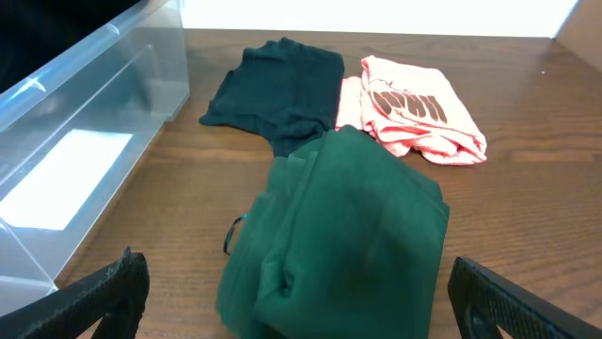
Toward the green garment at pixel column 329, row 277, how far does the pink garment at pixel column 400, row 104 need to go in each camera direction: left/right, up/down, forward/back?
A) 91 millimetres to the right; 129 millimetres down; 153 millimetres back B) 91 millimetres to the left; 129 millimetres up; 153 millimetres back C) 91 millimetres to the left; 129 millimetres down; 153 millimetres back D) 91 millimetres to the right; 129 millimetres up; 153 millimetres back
C) 91 millimetres to the left; 129 millimetres down; 153 millimetres back
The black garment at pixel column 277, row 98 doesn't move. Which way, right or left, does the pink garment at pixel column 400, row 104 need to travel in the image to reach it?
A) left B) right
A) left
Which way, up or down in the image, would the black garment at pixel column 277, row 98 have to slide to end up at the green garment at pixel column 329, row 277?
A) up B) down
B) down
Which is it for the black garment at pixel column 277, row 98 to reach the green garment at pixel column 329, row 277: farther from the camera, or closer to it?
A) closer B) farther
A) closer
